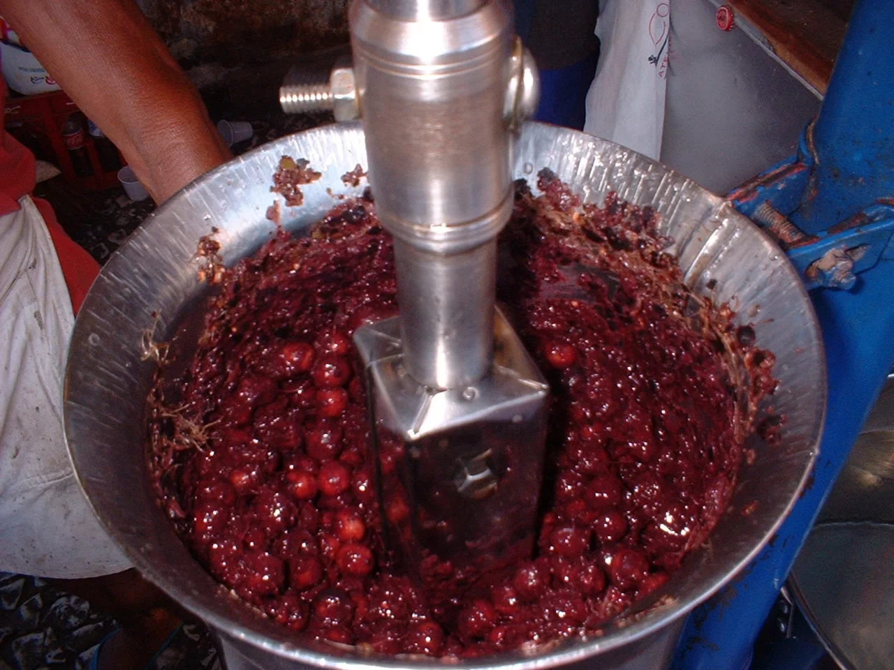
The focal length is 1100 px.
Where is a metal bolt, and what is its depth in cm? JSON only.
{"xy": [322, 94], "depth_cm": 41.1}
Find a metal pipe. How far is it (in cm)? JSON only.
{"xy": [448, 313], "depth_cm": 44.7}
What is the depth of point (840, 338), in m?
0.608
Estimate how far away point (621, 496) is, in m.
0.649
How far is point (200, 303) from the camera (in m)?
0.600
